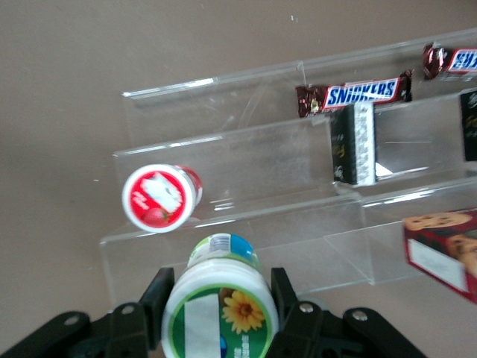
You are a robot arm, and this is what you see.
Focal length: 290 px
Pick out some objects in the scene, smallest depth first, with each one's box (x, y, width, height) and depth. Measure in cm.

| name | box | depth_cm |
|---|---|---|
| red cookie box | [404, 208, 73, 96] | 20.0 |
| red white yogurt cup | [122, 164, 80, 69] | 22.4 |
| black box | [330, 102, 46, 84] | 25.4 |
| clear acrylic display rack | [101, 29, 376, 277] | 32.1 |
| snickers candy bar | [423, 43, 54, 36] | 34.8 |
| snickers candy bar | [296, 69, 117, 48] | 35.4 |

